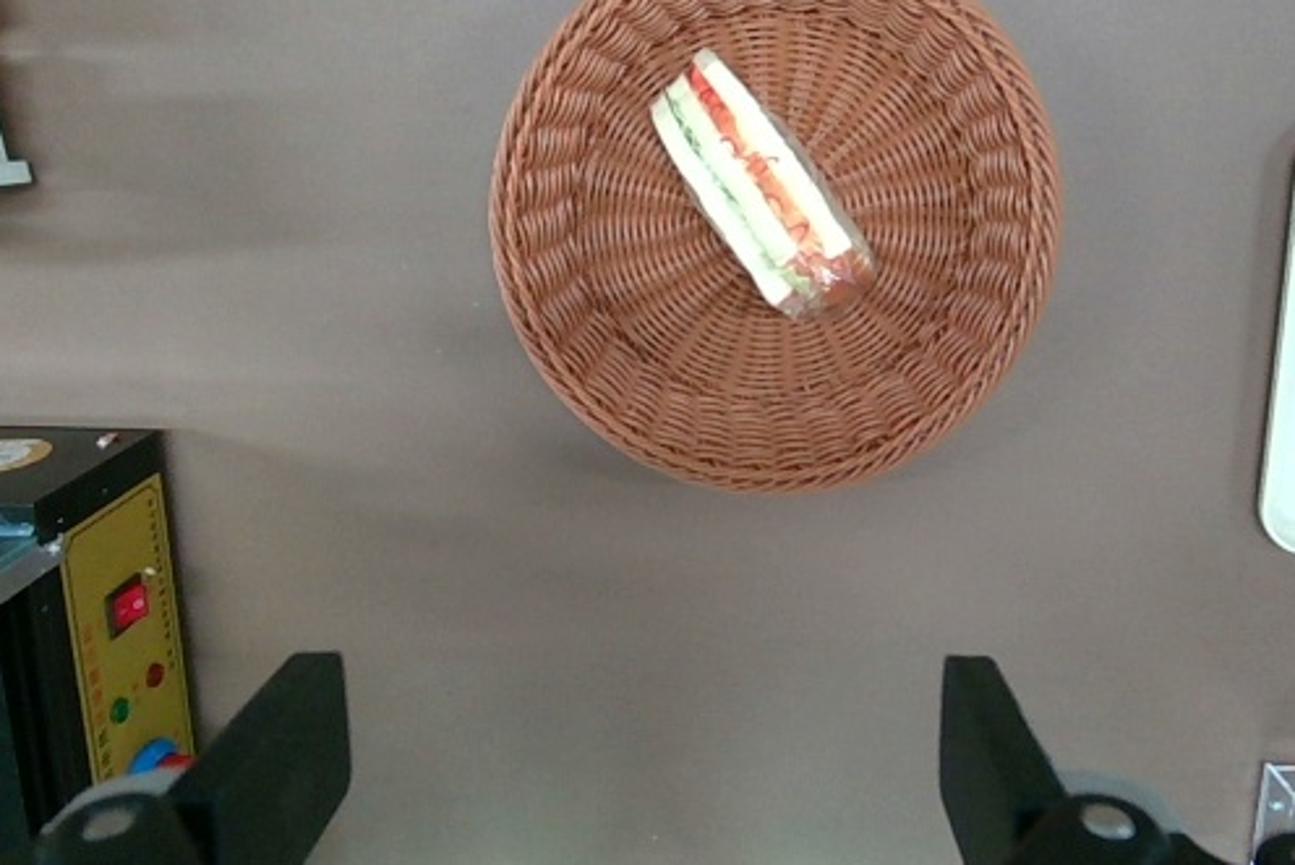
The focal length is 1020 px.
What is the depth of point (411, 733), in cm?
65.4
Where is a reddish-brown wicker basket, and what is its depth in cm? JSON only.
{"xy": [617, 333], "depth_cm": 58.0}
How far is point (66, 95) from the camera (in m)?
0.560
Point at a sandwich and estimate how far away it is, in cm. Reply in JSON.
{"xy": [763, 186], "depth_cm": 47.0}
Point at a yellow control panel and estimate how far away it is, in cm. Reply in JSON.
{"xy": [108, 607], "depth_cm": 54.4}
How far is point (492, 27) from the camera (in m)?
0.550
